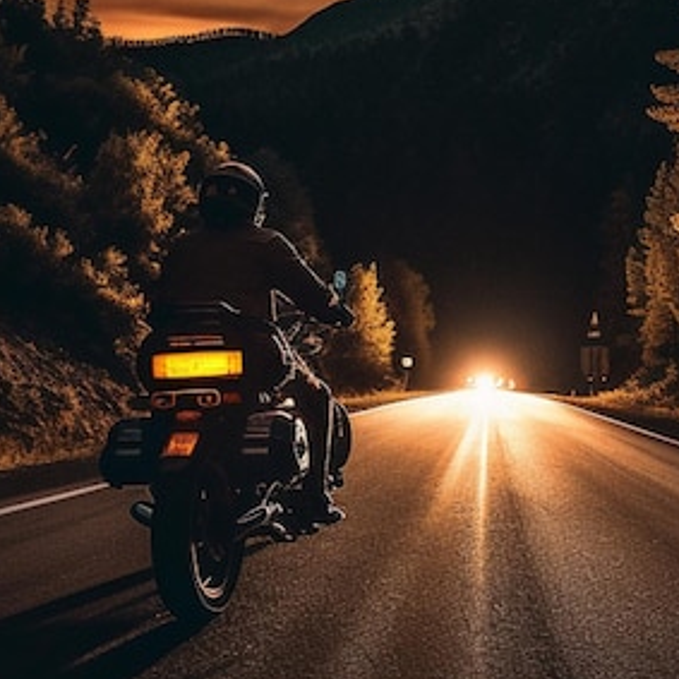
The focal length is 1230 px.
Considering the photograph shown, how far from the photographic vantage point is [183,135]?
36.8 meters

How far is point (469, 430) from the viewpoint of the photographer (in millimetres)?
23873

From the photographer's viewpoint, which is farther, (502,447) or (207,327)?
(502,447)

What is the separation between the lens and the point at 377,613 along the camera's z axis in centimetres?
672

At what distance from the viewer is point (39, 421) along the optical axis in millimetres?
17389

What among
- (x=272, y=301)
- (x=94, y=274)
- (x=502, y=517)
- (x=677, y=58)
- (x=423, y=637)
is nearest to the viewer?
(x=423, y=637)

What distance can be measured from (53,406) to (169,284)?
11.1 metres

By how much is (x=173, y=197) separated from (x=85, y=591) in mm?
25404

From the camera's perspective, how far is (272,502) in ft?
24.3

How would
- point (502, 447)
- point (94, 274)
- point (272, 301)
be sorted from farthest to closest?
point (94, 274) → point (502, 447) → point (272, 301)

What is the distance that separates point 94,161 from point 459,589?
23709mm

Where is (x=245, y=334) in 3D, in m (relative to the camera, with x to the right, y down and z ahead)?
(-0.50, -0.04, 6.85)

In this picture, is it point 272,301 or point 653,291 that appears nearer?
point 272,301

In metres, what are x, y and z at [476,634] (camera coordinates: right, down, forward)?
(0.68, 1.44, 6.19)

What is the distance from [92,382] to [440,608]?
45.1ft

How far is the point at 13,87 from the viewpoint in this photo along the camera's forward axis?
29.7 metres

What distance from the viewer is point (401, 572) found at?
7.97 m

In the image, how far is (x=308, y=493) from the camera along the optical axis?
8.00m

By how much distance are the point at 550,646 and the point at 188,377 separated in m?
2.36

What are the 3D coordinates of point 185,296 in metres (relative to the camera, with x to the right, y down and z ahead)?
(-0.88, -0.26, 7.31)

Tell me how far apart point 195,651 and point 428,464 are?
10088 millimetres

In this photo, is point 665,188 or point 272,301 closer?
point 272,301

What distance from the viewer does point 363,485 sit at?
13139mm
